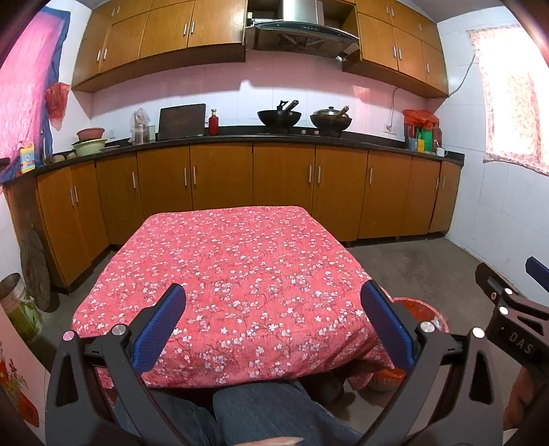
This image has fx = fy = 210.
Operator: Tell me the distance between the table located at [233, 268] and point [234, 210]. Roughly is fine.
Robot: The distance is about 35 cm.
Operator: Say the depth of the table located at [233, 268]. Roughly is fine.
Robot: 40 cm or so.
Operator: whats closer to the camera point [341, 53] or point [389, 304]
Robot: Point [389, 304] is in front.
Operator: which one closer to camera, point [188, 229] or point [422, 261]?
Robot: It's point [188, 229].
